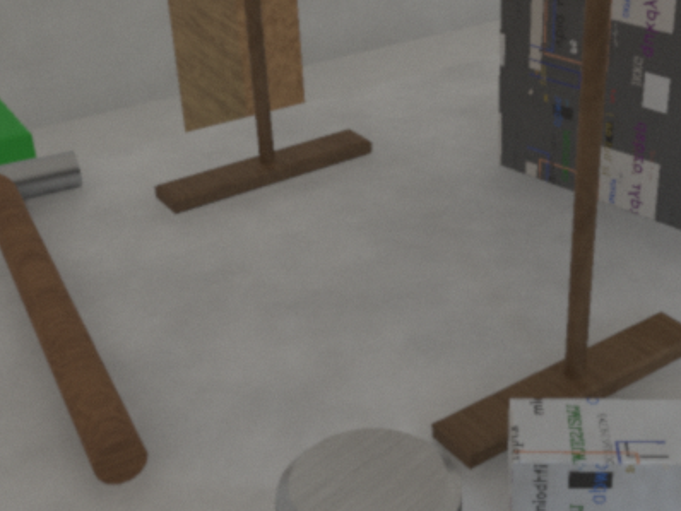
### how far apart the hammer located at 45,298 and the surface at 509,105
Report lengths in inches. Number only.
13.4

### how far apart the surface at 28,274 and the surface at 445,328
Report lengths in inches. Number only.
9.5

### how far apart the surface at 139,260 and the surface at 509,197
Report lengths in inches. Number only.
9.9

